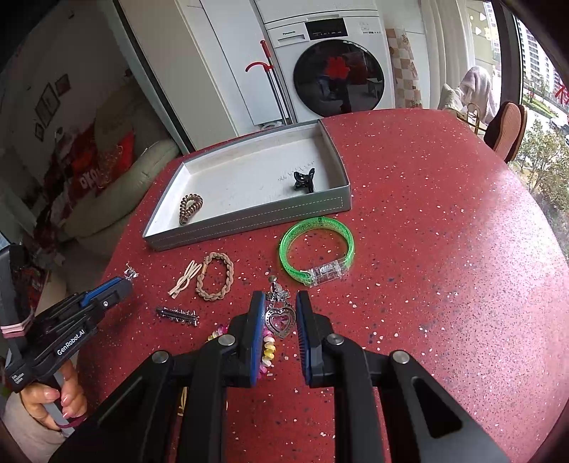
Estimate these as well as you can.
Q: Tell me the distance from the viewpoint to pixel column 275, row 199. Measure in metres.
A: Approximately 0.279 m
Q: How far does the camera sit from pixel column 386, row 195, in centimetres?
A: Approximately 23.5 cm
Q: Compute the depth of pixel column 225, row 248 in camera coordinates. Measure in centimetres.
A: Approximately 25.9 cm
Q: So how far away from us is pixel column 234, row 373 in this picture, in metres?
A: Approximately 0.066 m
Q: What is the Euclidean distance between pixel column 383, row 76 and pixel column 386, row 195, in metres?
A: Approximately 1.086 m
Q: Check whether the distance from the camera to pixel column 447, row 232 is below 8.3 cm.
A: No
